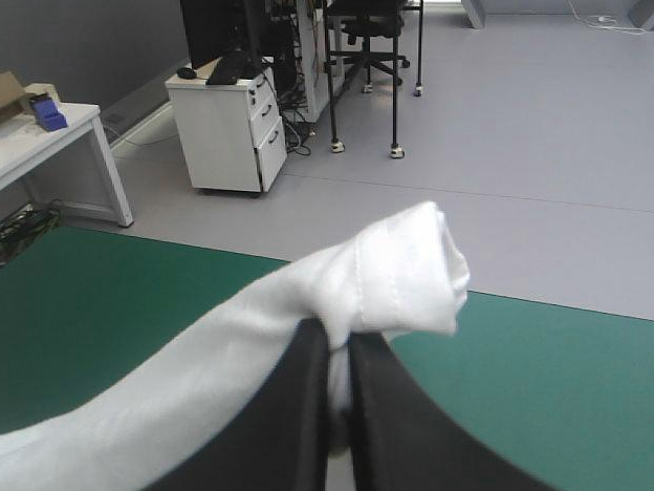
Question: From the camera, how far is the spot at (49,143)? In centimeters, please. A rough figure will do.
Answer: 192

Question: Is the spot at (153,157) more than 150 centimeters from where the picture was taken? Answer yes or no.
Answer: yes

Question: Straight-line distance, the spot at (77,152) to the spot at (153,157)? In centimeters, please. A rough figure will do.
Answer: 68

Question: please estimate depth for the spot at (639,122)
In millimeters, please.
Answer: 3001

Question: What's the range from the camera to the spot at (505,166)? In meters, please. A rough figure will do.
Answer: 2.69

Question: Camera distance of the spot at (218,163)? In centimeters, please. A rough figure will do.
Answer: 252

